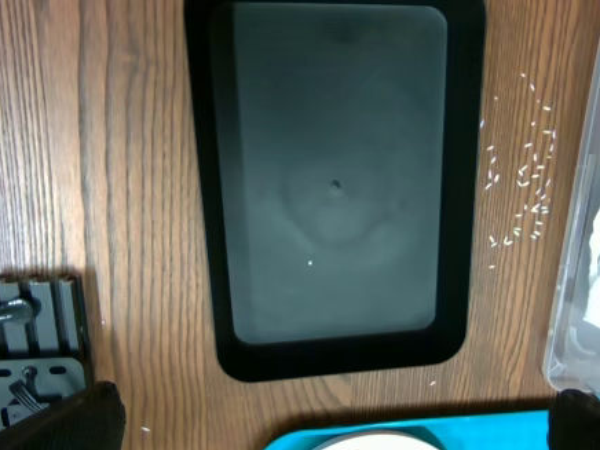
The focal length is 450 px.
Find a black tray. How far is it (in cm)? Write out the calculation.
Position in the image: (335, 83)
Endpoints: (202, 190), (474, 190)
Apparent span = 474 - 202 = 272 px
Physical span ≈ 20.6 cm
Distance from the camera = focal length · physical span / apparent span = 450 · 20.6 / 272 = 34.1 cm
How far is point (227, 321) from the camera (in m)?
0.35
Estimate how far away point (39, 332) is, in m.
0.31
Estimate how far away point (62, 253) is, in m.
0.32
